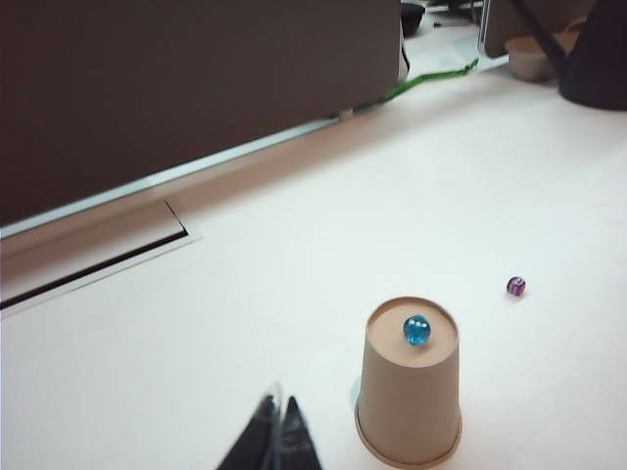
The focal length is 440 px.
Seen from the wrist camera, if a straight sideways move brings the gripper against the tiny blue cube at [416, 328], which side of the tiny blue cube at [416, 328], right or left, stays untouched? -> right
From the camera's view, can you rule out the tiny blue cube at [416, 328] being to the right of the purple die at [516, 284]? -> yes
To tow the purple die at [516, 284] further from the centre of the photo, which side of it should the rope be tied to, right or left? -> right
